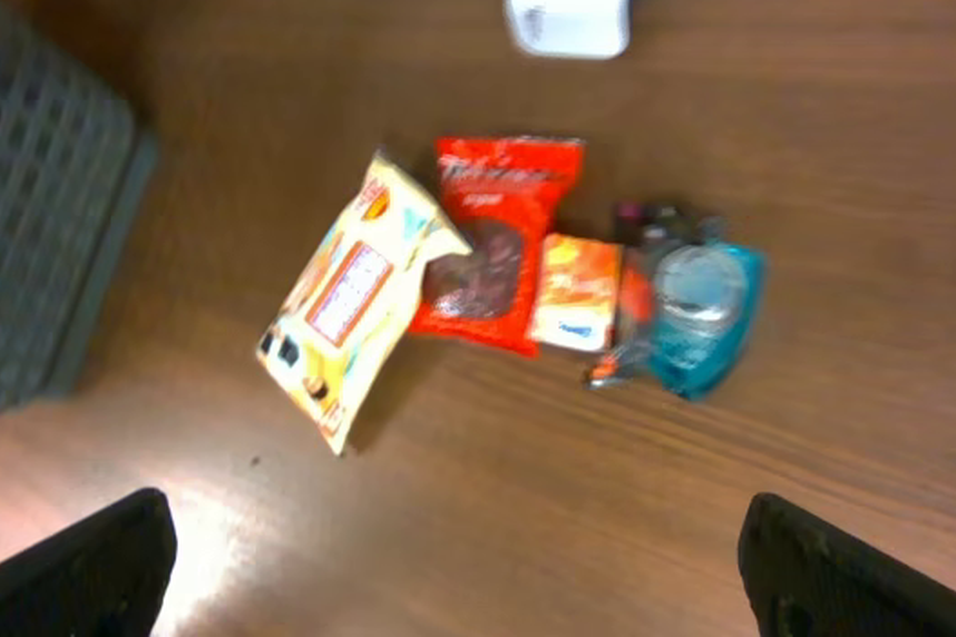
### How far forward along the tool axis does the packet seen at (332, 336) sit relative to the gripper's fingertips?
~13.7 in

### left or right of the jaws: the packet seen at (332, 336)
Left

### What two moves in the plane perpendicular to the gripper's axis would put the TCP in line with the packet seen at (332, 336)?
Left: 3.9 in and down: 5.7 in

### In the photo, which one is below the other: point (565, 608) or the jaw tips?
Point (565, 608)

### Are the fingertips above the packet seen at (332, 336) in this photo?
No

